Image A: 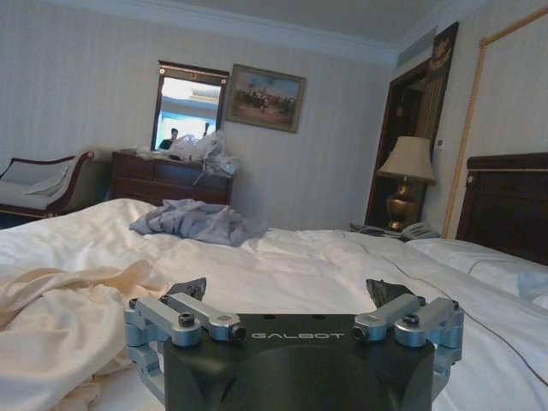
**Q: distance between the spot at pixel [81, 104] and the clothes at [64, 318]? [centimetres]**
378

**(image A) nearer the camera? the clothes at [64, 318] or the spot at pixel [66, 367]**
spot at pixel [66, 367]

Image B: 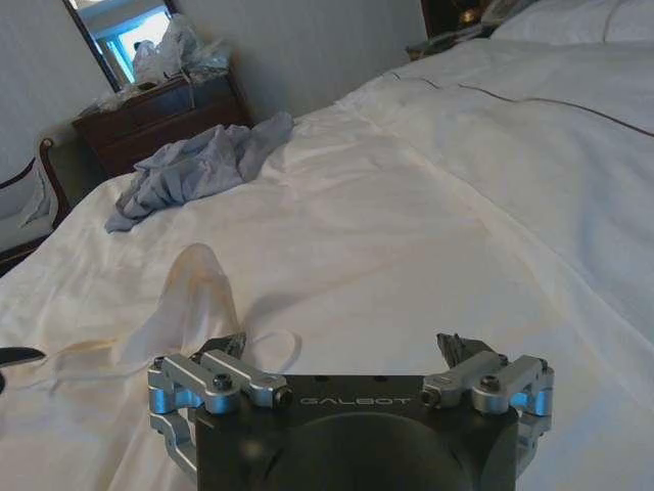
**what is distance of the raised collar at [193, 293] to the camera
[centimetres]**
49

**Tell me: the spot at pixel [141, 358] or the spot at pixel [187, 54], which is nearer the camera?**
spot at pixel [141, 358]

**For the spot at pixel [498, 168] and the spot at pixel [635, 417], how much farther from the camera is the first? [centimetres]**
26

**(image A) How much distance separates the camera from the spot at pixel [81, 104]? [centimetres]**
356

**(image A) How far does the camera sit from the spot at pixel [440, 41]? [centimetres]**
274

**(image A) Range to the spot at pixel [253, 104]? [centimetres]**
369

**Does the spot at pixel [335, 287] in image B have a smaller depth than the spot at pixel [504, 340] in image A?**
yes

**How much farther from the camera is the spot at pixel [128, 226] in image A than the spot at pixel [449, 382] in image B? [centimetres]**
114

